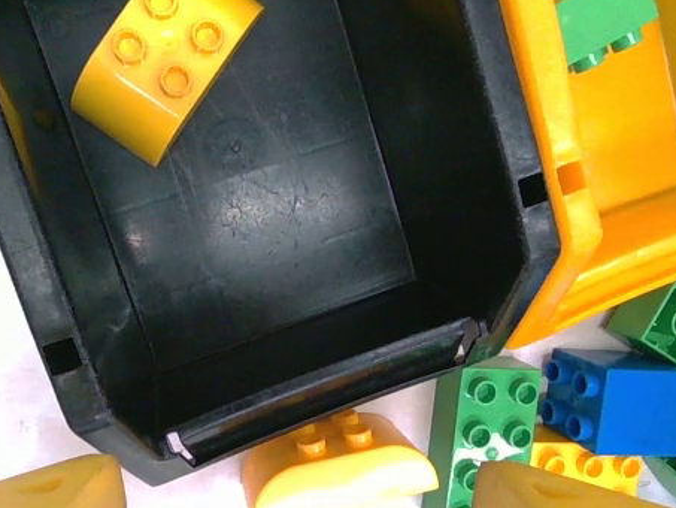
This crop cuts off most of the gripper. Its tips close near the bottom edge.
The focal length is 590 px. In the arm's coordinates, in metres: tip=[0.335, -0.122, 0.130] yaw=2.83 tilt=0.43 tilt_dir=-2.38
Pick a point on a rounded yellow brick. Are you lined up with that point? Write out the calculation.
Rounded yellow brick: pixel (335, 466)
Spot straight below the gripper: (232, 357)
Error right in the image ~ 0.031 m
Error up in the image ~ -0.035 m
Image right, in the arm's axes = (cos(yaw), sin(yaw)) = (cos(2.83), sin(2.83)) = (-0.952, 0.307)
Image up, in the arm's axes = (-sin(yaw), cos(yaw)) = (-0.307, -0.952)
Move = error right * image right + error up * image up = 0.031 * (-0.952, 0.307) + (-0.035) * (-0.307, -0.952) = (-0.019, 0.043) m
Target = tip + move = (0.335, -0.122) + (-0.019, 0.043) = (0.316, -0.079) m
Distance to move = sqrt((-0.019)**2 + 0.043**2) = 0.047 m
Lined up (within 0.02 m)? 0.047 >= 0.02, so no
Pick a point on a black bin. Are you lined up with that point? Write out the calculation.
Black bin: pixel (506, 135)
Spot straight below the gripper: (232, 357)
Error right in the image ~ 0.056 m
Error up in the image ~ 0.063 m
Image right, in the arm's axes = (cos(yaw), sin(yaw)) = (cos(2.83), sin(2.83)) = (-0.952, 0.307)
Image up, in the arm's axes = (-sin(yaw), cos(yaw)) = (-0.307, -0.952)
Move = error right * image right + error up * image up = 0.056 * (-0.952, 0.307) + 0.063 * (-0.307, -0.952) = (-0.073, -0.043) m
Target = tip + move = (0.335, -0.122) + (-0.073, -0.043) = (0.262, -0.165) m
Distance to move = sqrt((-0.073)**2 + (-0.043)**2) = 0.085 m
Lined up (within 0.02 m)? 0.085 >= 0.02, so no
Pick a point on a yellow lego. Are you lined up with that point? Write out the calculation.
Yellow lego: pixel (167, 53)
Spot straight below the gripper: (232, 357)
Error right in the image ~ -0.020 m
Error up in the image ~ 0.092 m
Image right, in the arm's axes = (cos(yaw), sin(yaw)) = (cos(2.83), sin(2.83)) = (-0.952, 0.307)
Image up, in the arm's axes = (-sin(yaw), cos(yaw)) = (-0.307, -0.952)
Move = error right * image right + error up * image up = -0.020 * (-0.952, 0.307) + 0.092 * (-0.307, -0.952) = (-0.009, -0.094) m
Target = tip + move = (0.335, -0.122) + (-0.009, -0.094) = (0.326, -0.216) m
Distance to move = sqrt((-0.009)**2 + (-0.094)**2) = 0.094 m
Lined up (within 0.02 m)? 0.094 >= 0.02, so no
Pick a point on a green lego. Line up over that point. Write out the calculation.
Green lego: pixel (608, 12)
Spot straight below the gripper: (232, 357)
Error right in the image ~ 0.117 m
Error up in the image ~ 0.111 m
Image right, in the arm's axes = (cos(yaw), sin(yaw)) = (cos(2.83), sin(2.83)) = (-0.952, 0.307)
Image up, in the arm's axes = (-sin(yaw), cos(yaw)) = (-0.307, -0.952)
Move = error right * image right + error up * image up = 0.117 * (-0.952, 0.307) + 0.111 * (-0.307, -0.952) = (-0.145, -0.070) m
Target = tip + move = (0.335, -0.122) + (-0.145, -0.070) = (0.190, -0.192) m
Distance to move = sqrt((-0.145)**2 + (-0.070)**2) = 0.161 m
Lined up before moving (within 0.02 m)? 0.161 >= 0.02, so no
